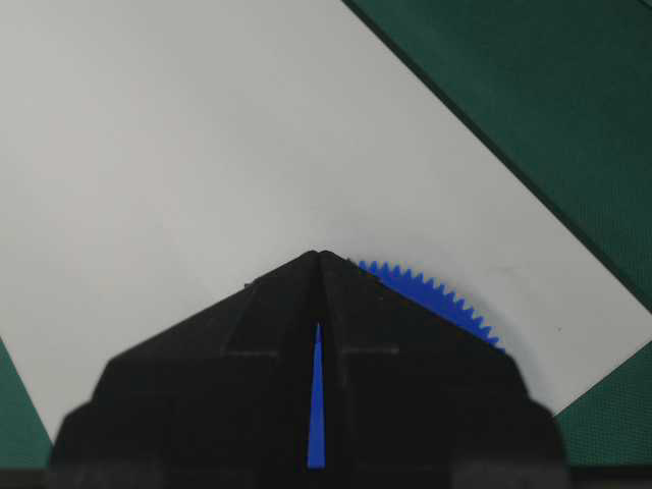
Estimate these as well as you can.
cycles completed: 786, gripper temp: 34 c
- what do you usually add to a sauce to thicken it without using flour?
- cornstarch slurry
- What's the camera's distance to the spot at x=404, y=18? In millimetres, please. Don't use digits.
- Three hundred fifty-two millimetres.
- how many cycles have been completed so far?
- 786 cycles have been completed.
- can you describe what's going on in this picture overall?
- dark gripper fingers reach in from the bottom, partly covering a toothed object. it's over a plain, light flat surface with green fabric-like material around it.
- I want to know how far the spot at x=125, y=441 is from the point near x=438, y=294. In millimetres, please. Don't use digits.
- Two hundred twenty-six millimetres.
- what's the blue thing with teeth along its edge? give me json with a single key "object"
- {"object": "gear"}
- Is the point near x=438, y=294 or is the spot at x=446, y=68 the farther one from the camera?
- The spot at x=446, y=68.
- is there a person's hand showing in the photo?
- no, no hand visible
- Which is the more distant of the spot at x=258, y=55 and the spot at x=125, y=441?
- The spot at x=258, y=55.
